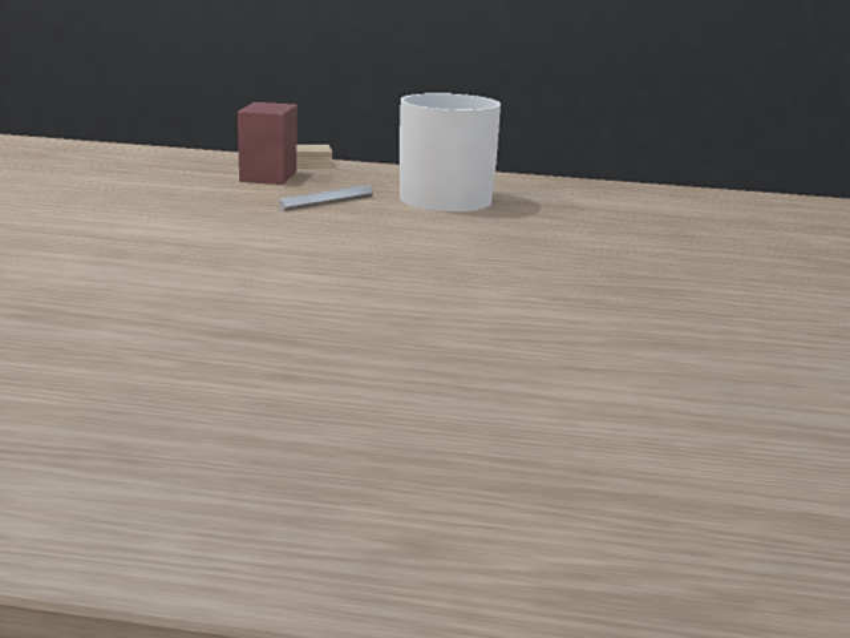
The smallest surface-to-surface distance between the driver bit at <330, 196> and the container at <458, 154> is 20 mm.
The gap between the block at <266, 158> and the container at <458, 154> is 93 mm.
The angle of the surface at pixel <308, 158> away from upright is 1 deg.
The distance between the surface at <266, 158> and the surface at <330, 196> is 80 mm.
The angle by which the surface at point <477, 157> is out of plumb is 1 deg.
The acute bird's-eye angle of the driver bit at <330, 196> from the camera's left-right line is 41 deg.
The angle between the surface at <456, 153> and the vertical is 1 deg.
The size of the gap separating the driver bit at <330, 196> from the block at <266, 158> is 60 mm.
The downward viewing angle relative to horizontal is 20 deg.
